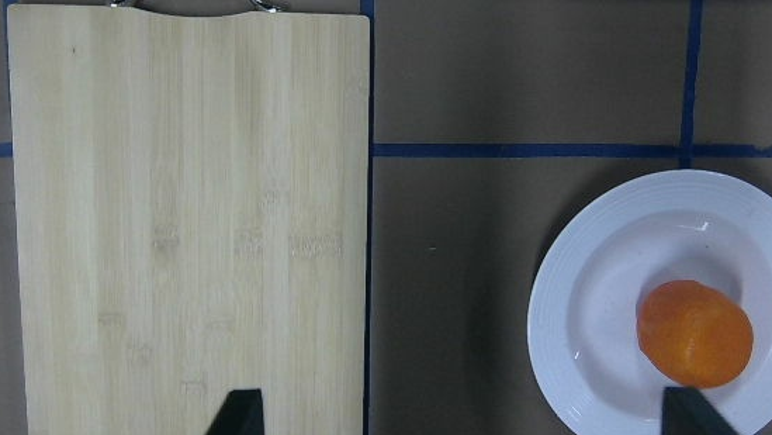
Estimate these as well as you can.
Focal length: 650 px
Q1. Distance the end effector must still advance to draw even with the orange?
a: 16.9 cm b: 27.3 cm c: 44.1 cm
A1. b: 27.3 cm

Q2. How much do the fingers need to go left or right to get in line with the plate seen at (685,224)?
a: 19.2 cm right b: 19.2 cm left
A2. a: 19.2 cm right

Q3. how far is the plate seen at (685,224) in front of gripper along the direction its pointing
a: 32.4 cm b: 17.0 cm c: 61.9 cm d: 8.9 cm
A3. a: 32.4 cm

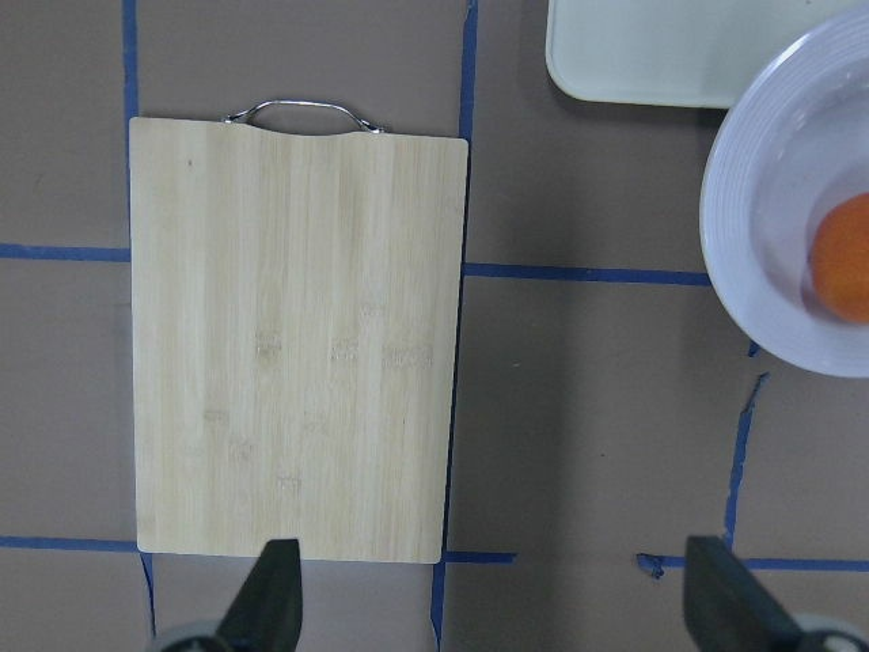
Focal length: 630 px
Q4. Distance the end effector must still advance to draw even with the plate seen at (789,156)?
a: 27.0 cm b: 7.2 cm c: 52.5 cm d: 13.9 cm
A4. a: 27.0 cm

Q5. How much do the fingers need to go left or right to get in line with the plate seen at (789,156)?
a: 21.5 cm right b: 21.5 cm left
A5. a: 21.5 cm right

Q6. how far is the orange in front of gripper along the direction its pointing
a: 25.1 cm b: 13.9 cm
A6. a: 25.1 cm

